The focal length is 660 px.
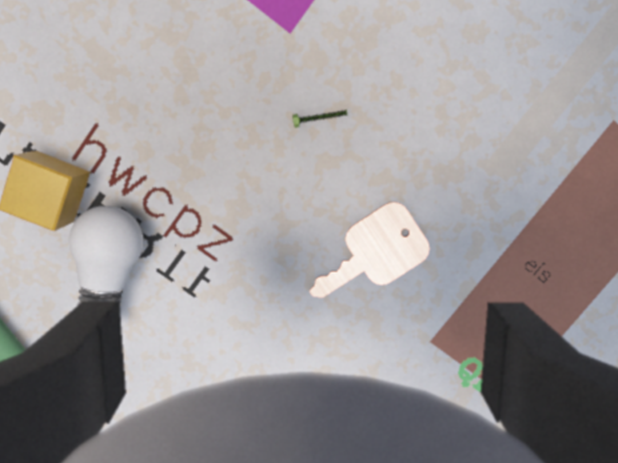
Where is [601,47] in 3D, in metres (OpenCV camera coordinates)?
(0.114, -0.071, 0.254)

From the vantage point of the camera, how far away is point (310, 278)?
10.77 inches

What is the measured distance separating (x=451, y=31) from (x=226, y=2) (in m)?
0.087

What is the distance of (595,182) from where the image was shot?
0.264 m

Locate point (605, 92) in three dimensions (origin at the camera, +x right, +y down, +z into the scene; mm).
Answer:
(117, -55, 257)

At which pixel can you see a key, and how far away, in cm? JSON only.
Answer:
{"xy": [378, 248], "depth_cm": 26.7}

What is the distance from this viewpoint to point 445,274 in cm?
27.2

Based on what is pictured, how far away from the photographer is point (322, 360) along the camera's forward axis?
280 mm

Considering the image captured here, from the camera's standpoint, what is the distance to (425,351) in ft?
0.914

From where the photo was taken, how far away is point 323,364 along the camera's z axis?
28.1cm

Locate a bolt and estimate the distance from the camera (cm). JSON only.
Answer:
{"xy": [317, 118], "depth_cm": 25.8}

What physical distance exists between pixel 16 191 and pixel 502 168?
0.613 feet

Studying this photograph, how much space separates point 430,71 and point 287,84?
5.6 cm

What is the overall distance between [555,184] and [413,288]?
72 millimetres

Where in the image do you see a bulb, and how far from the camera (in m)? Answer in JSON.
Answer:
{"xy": [104, 252], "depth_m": 0.245}

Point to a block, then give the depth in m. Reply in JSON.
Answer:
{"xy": [43, 190], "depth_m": 0.246}

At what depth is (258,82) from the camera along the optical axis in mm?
259

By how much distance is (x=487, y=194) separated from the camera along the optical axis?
0.266 m
